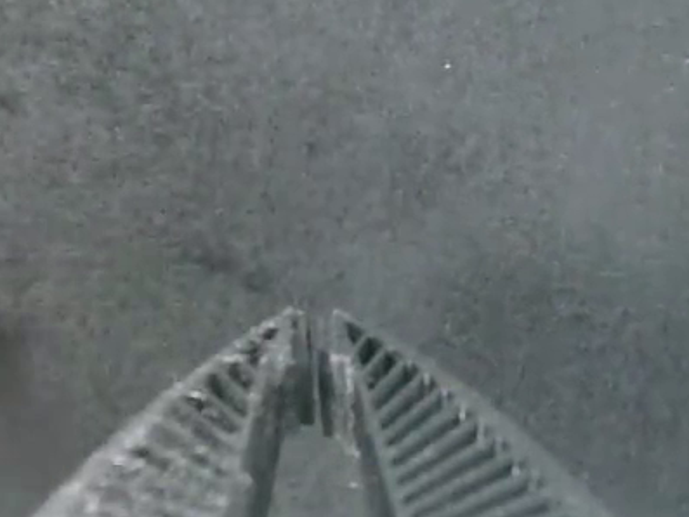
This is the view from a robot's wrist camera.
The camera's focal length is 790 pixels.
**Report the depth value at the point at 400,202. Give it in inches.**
7.1

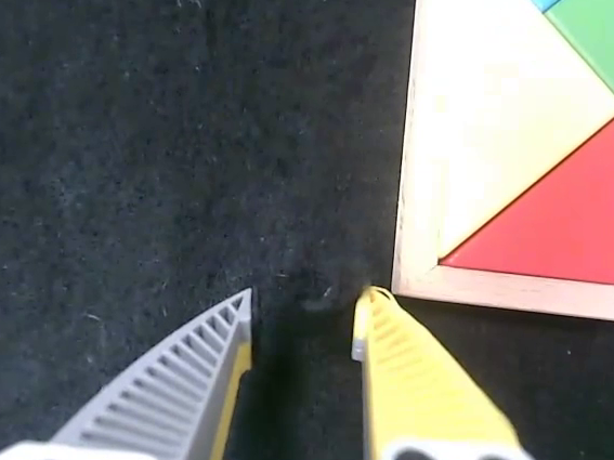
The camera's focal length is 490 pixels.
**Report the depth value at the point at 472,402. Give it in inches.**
3.5

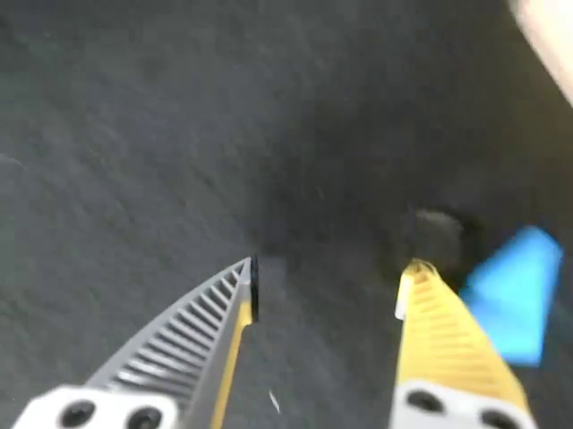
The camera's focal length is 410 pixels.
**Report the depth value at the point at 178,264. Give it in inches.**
5.5

